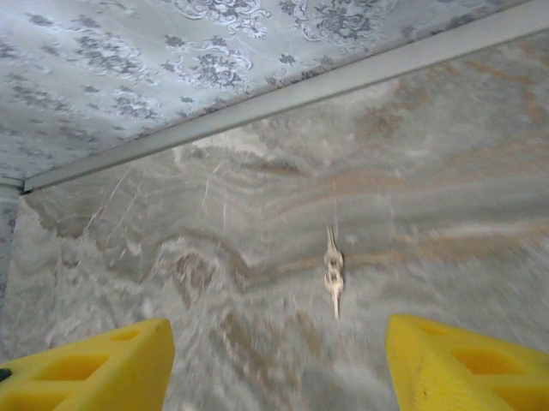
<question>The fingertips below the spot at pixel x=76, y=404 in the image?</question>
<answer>No.</answer>
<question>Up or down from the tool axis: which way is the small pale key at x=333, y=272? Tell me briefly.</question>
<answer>Move the gripper down.</answer>
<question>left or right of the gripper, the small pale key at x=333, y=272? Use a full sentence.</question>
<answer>The side of the gripper that the small pale key at x=333, y=272 is on is the right.</answer>
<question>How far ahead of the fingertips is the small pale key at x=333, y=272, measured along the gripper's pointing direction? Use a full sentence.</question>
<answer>For the fingertips to be even with the small pale key at x=333, y=272, the arm must advance 0.122 m.</answer>
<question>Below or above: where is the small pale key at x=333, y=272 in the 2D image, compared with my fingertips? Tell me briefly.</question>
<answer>The small pale key at x=333, y=272 appears above the fingertips in the 2D image.</answer>
